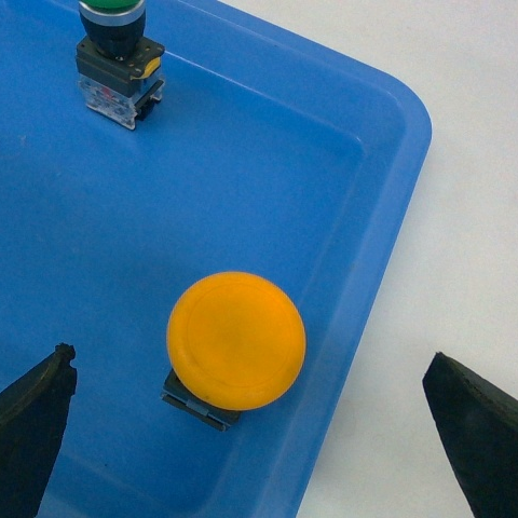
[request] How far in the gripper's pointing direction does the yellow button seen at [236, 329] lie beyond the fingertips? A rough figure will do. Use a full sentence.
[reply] The along-axis distance from the fingertips to the yellow button seen at [236, 329] works out to 0.02 m.
